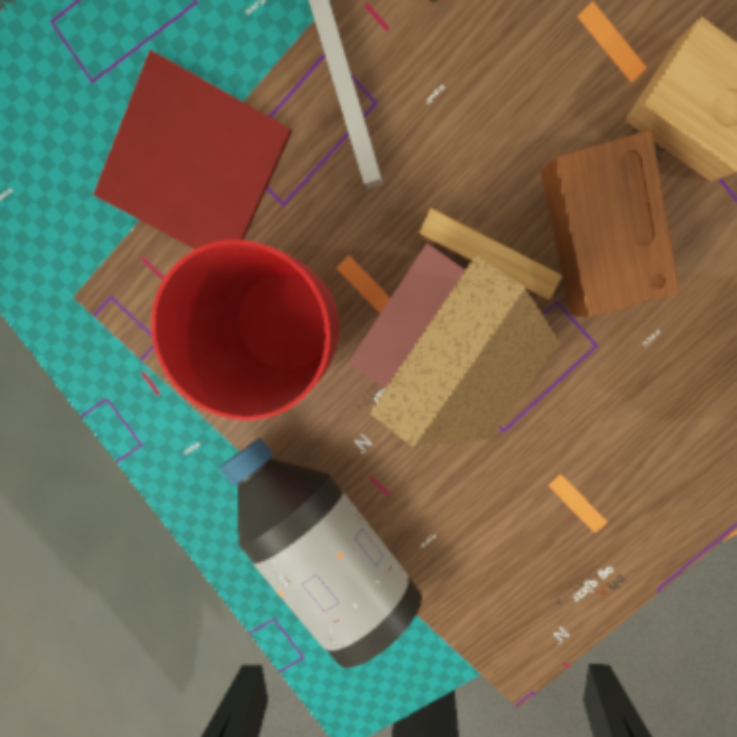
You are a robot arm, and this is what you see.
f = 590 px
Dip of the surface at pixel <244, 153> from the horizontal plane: 0 deg
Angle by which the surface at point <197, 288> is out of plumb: 4 deg
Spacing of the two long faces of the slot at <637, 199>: 1.2 cm
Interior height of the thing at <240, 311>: 9.4 cm
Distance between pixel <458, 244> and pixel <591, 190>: 7.6 cm
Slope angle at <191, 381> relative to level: 89 deg
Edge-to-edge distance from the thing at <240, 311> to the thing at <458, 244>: 6.1 cm
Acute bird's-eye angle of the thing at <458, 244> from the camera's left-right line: 25 deg
